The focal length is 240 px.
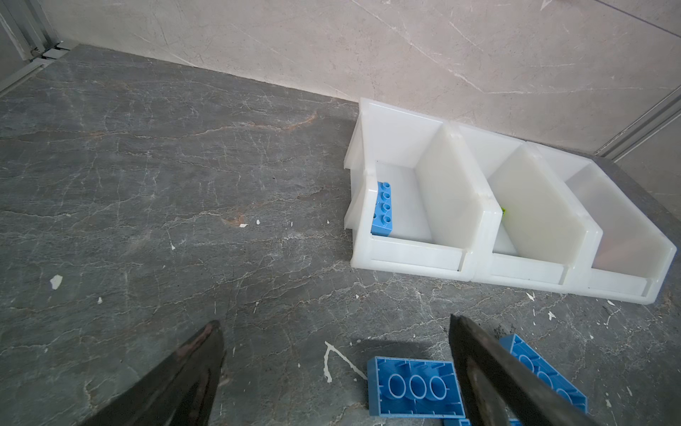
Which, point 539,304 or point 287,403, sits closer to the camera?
point 287,403

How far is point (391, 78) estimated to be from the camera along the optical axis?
1.484ft

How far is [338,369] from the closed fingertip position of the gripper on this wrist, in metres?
0.113

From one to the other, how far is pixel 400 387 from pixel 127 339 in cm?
19.1

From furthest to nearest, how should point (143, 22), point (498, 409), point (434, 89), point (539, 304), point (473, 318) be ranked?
point (434, 89), point (143, 22), point (539, 304), point (473, 318), point (498, 409)

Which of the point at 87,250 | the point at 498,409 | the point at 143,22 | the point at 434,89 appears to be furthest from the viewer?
the point at 434,89

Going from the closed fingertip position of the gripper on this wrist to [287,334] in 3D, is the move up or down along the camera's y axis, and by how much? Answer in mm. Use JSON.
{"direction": "down", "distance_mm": 47}

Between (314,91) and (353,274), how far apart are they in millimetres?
353

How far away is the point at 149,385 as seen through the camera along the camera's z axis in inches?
2.44

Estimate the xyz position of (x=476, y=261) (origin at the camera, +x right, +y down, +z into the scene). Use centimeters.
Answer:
(12.7, 5.3, 22.3)

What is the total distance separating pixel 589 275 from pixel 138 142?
0.501 m

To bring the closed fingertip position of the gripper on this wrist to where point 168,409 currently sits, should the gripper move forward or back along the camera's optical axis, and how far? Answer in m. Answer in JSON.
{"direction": "back", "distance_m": 0.028}

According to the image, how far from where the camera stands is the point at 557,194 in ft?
0.885

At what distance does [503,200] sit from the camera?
337 millimetres

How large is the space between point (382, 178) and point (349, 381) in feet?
0.709

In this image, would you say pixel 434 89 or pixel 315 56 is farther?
pixel 434 89

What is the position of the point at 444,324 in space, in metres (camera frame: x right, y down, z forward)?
(0.099, 0.109, 0.226)

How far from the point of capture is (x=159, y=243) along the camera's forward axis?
205 millimetres

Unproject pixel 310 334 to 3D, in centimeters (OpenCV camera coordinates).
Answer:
(-2.4, 10.1, 19.2)

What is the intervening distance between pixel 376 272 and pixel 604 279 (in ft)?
0.818

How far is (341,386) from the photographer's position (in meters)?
0.177

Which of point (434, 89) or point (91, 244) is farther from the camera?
point (434, 89)

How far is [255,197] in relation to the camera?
0.846 feet

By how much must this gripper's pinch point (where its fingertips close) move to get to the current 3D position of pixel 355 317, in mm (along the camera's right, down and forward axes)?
(14, 44, 115)

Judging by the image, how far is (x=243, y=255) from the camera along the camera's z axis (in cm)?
21.7

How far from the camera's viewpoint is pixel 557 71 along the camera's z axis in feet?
1.544

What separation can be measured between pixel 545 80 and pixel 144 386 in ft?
2.245
